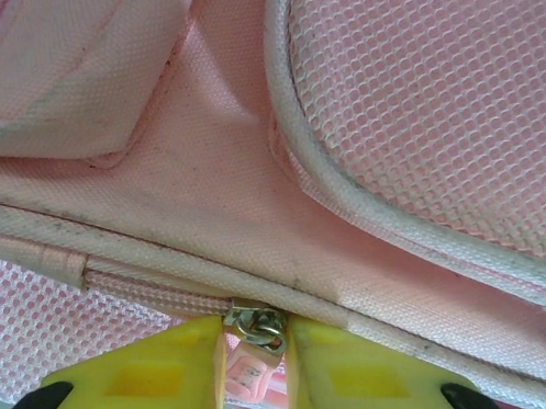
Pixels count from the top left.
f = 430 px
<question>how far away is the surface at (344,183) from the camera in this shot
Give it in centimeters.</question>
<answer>8.4 cm</answer>
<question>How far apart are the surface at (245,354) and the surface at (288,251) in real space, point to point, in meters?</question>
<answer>0.024 m</answer>
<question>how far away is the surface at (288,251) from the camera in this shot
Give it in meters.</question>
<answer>0.092 m</answer>
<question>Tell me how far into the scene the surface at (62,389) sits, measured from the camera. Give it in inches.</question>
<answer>2.4 in</answer>
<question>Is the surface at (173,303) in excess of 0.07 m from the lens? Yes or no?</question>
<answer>yes</answer>
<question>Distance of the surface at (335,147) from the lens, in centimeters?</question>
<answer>8.4 cm</answer>
